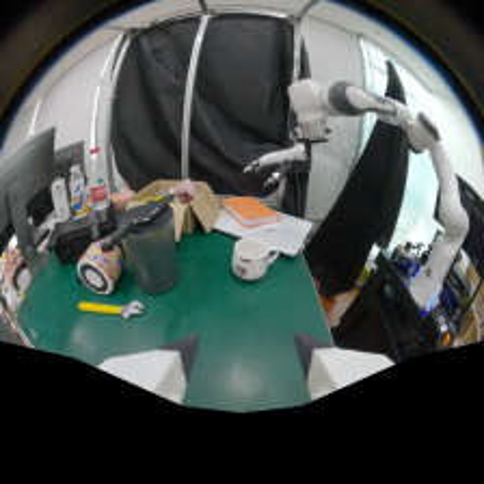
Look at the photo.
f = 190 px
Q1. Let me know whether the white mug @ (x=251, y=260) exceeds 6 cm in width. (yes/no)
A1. Yes

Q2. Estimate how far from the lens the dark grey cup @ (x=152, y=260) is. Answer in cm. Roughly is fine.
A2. 36

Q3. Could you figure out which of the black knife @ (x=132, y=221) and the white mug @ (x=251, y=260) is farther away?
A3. white mug

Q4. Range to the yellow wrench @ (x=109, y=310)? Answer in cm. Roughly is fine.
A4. 34

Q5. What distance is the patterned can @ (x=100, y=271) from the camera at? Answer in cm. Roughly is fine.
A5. 34

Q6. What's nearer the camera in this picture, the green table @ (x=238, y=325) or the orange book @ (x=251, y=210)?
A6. green table

